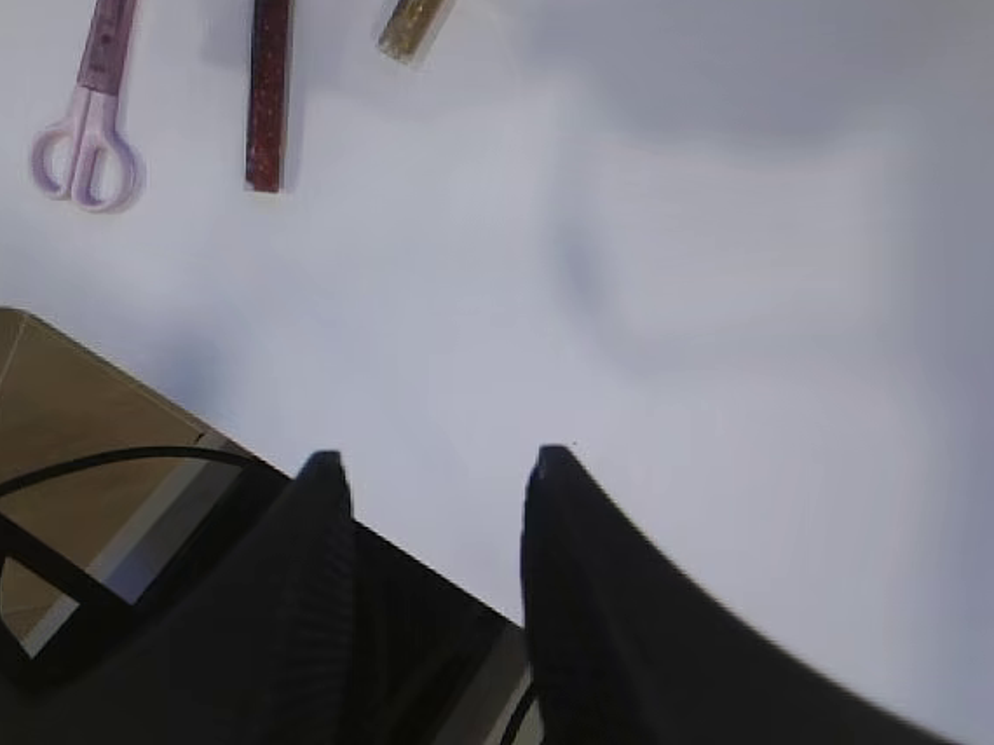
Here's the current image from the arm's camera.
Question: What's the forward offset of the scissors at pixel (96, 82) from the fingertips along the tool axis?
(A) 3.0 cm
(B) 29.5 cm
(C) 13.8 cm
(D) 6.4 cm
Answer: B

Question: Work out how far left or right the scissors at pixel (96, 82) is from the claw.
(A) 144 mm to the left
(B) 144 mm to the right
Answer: A

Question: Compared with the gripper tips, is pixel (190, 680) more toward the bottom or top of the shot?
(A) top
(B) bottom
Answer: B

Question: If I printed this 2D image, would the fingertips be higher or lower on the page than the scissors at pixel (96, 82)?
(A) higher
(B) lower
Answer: B

